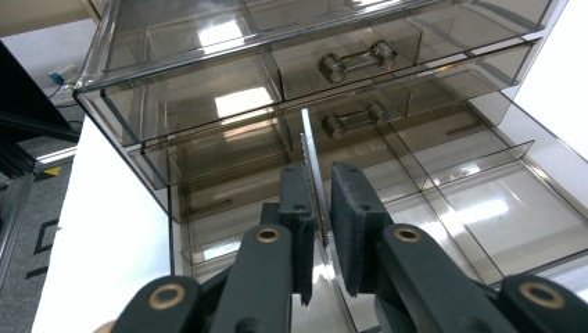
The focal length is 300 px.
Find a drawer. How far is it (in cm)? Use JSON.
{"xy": [246, 139], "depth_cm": 16.0}
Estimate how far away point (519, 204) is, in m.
0.19
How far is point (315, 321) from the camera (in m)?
0.15
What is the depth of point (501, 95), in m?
0.20
